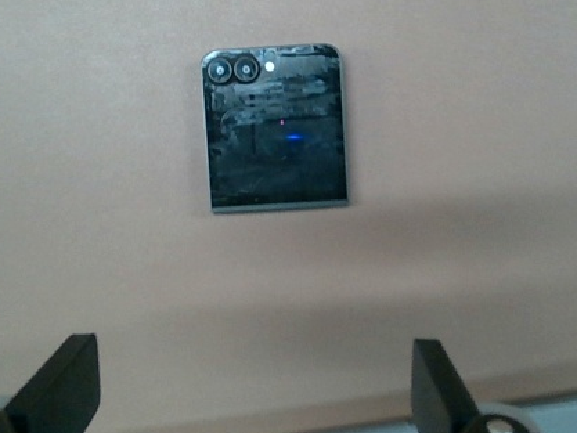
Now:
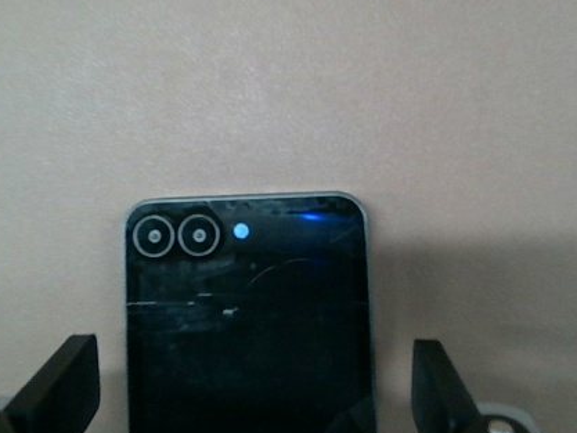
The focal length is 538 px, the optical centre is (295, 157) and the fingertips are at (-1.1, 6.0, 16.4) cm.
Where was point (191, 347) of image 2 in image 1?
[243, 135]
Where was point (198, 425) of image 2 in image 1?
[248, 179]
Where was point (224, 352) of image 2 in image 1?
[263, 134]
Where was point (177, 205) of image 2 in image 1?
[232, 52]
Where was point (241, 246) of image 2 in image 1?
[270, 75]
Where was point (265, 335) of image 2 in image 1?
[285, 126]
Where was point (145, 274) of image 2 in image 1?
[215, 92]
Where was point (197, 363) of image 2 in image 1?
[247, 142]
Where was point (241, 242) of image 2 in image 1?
[270, 73]
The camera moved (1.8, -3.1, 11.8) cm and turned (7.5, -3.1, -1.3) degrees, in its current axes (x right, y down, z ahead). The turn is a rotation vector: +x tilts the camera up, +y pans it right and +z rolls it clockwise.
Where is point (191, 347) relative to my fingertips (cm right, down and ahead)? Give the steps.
Same point in image 1: (243, 135)
Lens distortion: small
Corrected for the turn = (243, 135) rotated by (-7.5, 3.1, 1.3) degrees = (272, 205)
Disparity in y = 205 - 347 = -142 px
Pixels from centre = 205 - 157 = 48 px
Depth = (focal length * move down - pixels from centre * move ahead) / disparity = (538 * (-3.1) - 48 * 11.8) / (-142) = (-1667.8 - 566.4) / (-142) = -2234.2 / (-142) = 15.7 cm
Right of the camera = (x - centre x) * depth / focal length = (191 - 295) * 15.7 / 538 = -3.0 cm
Down from the camera = (y - centre y) * depth / focal length = (347 - 157) * 15.7 / 538 = 5.5 cm
Offset = (right, down, depth) - fingertips = (-3.0, 5.5, 15.7) - (-1.1, 6.0, 16.4) = (-1.9, -0.5, -0.7) cm
Is that point where the fingertips would close? yes
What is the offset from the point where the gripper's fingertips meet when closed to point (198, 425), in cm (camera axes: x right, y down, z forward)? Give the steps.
Same point in image 1: (248, 179)
Lens distortion: small
Corrected for the turn = (248, 179) rotated by (-7.5, 3.1, 1.3) degrees = (276, 249)
Disparity in y = 249 - 425 = -176 px
Pixels from centre = 249 - 157 = 92 px
Depth = (focal length * move down - pixels from centre * move ahead) / disparity = (538 * (-3.1) - 92 * 11.8) / (-176) = (-1667.8 - 1085.6) / (-176) = -2753.4 / (-176) = 15.6 cm
Right of the camera = (x - centre x) * depth / focal length = (198 - 295) * 15.6 / 538 = -2.8 cm
Down from the camera = (y - centre y) * depth / focal length = (425 - 157) * 15.6 / 538 = 7.8 cm
Offset = (right, down, depth) - fingertips = (-2.8, 7.8, 15.6) - (-1.1, 6.0, 16.4) = (-1.7, 1.8, -0.8) cm
Is that point where the fingertips would close? no
